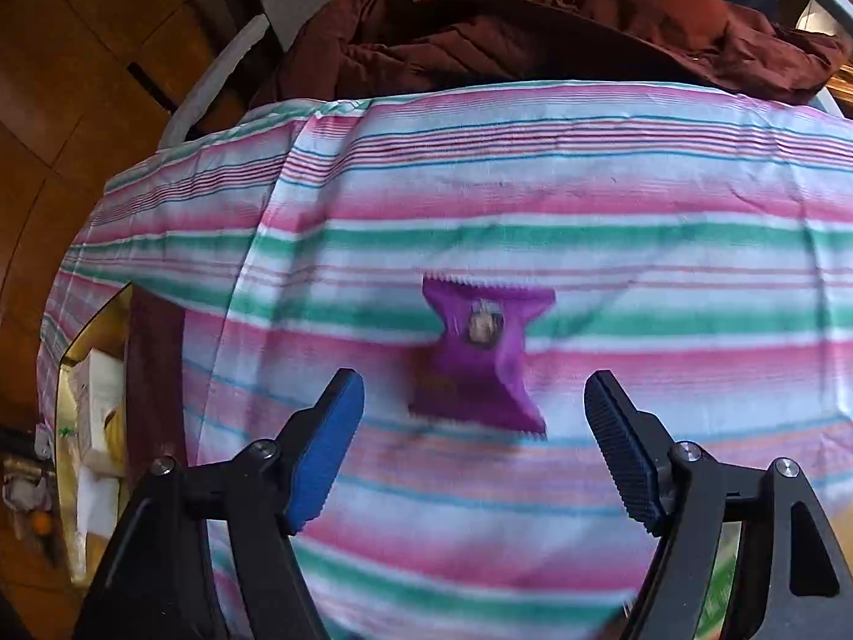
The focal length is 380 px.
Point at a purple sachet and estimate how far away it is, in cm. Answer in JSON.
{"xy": [480, 354], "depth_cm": 13.5}
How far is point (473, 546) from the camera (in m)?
0.131
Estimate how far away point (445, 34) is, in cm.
29.5
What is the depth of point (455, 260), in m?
0.190
